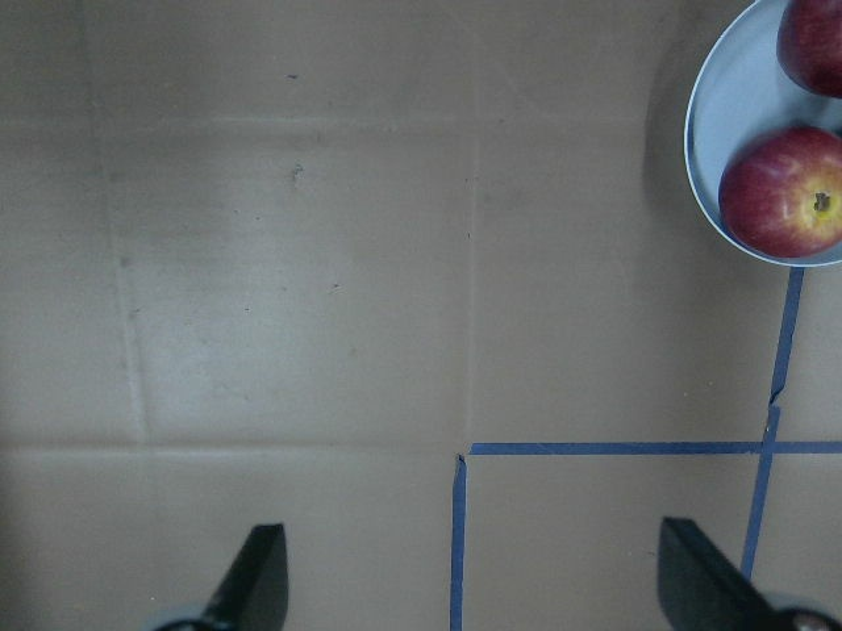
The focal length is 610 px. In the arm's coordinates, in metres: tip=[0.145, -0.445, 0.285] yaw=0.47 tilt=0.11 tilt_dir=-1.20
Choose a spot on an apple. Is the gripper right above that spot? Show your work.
Apple: pixel (782, 180)
Spot straight below the gripper: (445, 316)
Offset right in the image ~ 0.192 m
Offset up in the image ~ 0.092 m
Image right, in the arm's axes = (cos(yaw), sin(yaw)) = (cos(0.47), sin(0.47)) = (0.892, 0.453)
Image up, in the arm's axes = (-sin(yaw), cos(yaw)) = (-0.453, 0.892)
Move = offset right * image right + offset up * image up = 0.192 * (0.892, 0.453) + 0.092 * (-0.453, 0.892) = (0.130, 0.169) m
Goal = tip + move = (0.145, -0.445) + (0.130, 0.169) = (0.275, -0.276) m
Distance to move = sqrt(0.130**2 + 0.169**2) = 0.213 m
Lined up (within 0.02 m)? 0.213 >= 0.02, so no
